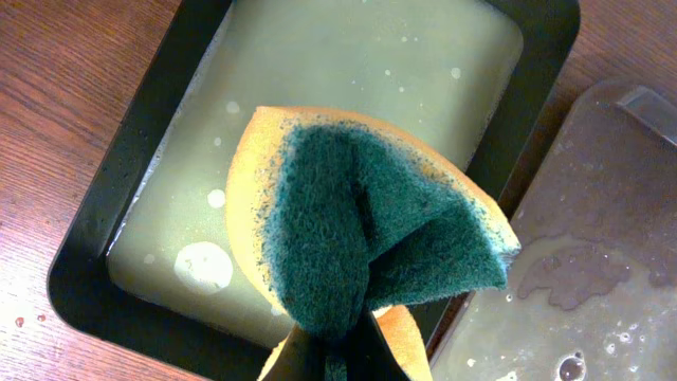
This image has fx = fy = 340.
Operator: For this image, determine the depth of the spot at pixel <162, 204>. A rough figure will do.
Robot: I'd estimate 20 cm.
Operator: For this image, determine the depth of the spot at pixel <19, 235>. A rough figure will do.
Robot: I'd estimate 19 cm.
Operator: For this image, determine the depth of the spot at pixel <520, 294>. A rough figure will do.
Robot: I'd estimate 24 cm.
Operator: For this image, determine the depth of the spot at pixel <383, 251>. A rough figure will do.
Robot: I'd estimate 8 cm.
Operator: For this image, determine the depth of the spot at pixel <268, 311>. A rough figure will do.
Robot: I'd estimate 21 cm.
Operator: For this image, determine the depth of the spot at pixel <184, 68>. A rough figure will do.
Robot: I'd estimate 18 cm.
